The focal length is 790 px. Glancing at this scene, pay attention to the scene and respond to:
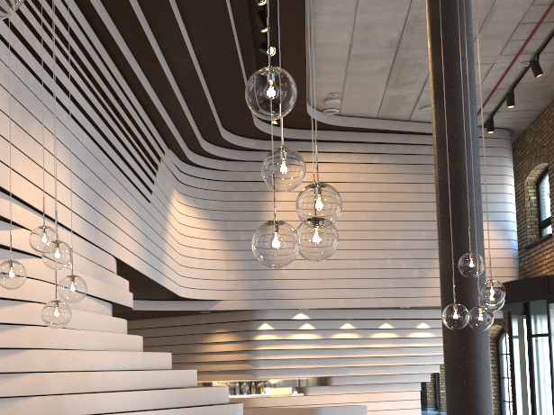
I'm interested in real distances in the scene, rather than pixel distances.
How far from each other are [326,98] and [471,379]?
26.7 ft

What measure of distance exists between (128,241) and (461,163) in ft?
14.1

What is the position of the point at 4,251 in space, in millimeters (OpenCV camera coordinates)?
(-1975, 317, 5711)

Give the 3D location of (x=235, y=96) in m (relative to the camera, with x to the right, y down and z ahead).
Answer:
(-0.64, -1.67, 12.41)

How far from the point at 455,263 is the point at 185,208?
7.88m

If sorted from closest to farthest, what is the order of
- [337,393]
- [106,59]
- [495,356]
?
[106,59], [337,393], [495,356]

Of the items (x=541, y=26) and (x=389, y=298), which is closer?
(x=541, y=26)

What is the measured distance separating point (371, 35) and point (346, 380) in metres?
7.06

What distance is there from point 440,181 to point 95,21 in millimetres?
4039

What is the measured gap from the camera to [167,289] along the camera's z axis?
477 inches

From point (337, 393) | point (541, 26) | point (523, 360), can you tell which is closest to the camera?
point (541, 26)

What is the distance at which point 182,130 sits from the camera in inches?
503

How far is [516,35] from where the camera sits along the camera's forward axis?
38.0ft

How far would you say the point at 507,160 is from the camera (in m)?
15.7

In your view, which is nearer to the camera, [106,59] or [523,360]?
[106,59]

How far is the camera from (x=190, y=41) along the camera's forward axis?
1039 cm

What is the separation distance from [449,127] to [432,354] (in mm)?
10095

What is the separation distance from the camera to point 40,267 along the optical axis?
243 inches

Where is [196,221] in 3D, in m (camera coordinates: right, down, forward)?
(-1.41, 0.26, 14.03)

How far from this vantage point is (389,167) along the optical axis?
1518 centimetres

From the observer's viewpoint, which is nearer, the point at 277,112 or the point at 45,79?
the point at 277,112

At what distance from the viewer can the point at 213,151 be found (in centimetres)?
1414

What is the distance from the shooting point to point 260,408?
47.7 feet
